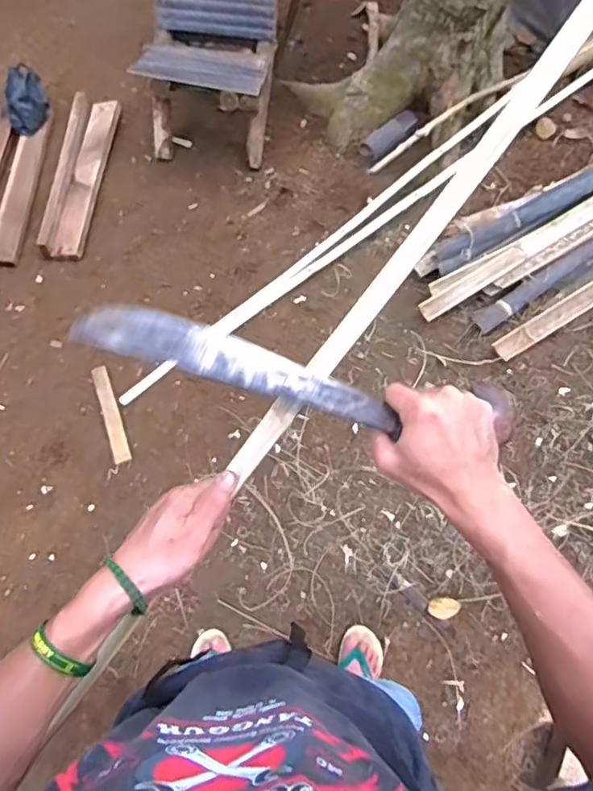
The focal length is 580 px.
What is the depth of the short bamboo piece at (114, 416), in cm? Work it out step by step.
Edges: (98, 367), (124, 463)
Physical size ~ 29.8 cm
Size in pixels = sqrt((124 - 98)**2 + (463 - 367)**2) = 99 px
Distance from the camera = focal length * physical size / size in pixels = 580 * 29.8 / 99 = 174.6 cm
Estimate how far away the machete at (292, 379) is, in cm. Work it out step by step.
Edges: (70, 329), (512, 429)
Physical size ~ 37.1 cm
Size in pixels = sqrt((512 - 70)**2 + (429 - 329)**2) = 453 px
Distance from the camera = focal length * physical size / size in pixels = 580 * 37.1 / 453 = 47.5 cm
